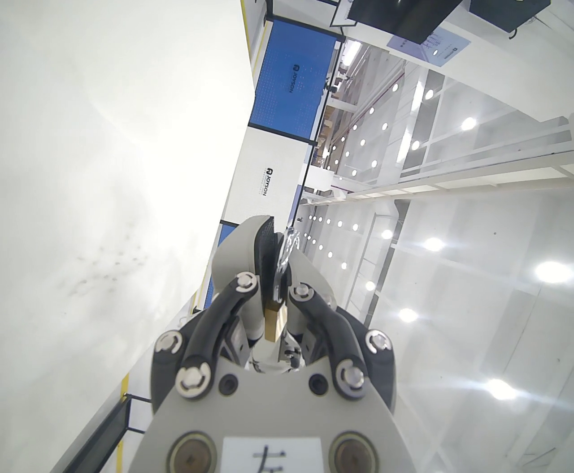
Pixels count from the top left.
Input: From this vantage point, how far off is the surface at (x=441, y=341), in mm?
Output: Approx. 4189 mm.
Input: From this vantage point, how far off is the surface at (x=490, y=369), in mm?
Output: Approx. 3394 mm.
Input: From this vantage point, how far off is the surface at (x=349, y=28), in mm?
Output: Approx. 2381 mm.
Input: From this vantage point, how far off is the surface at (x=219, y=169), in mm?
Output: Approx. 463 mm.
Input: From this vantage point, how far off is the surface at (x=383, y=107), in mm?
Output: Approx. 5829 mm.
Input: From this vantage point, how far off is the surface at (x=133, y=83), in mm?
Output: Approx. 159 mm.
